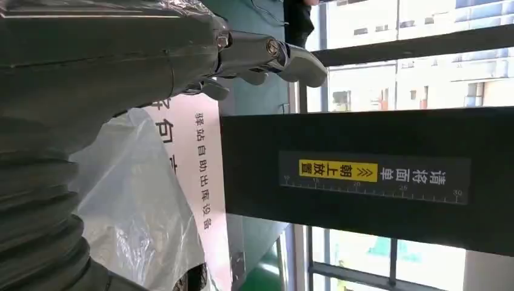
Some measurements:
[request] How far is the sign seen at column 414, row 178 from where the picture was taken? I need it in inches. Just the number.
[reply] 10.4
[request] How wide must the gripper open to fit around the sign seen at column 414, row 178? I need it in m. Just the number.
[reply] 0.045
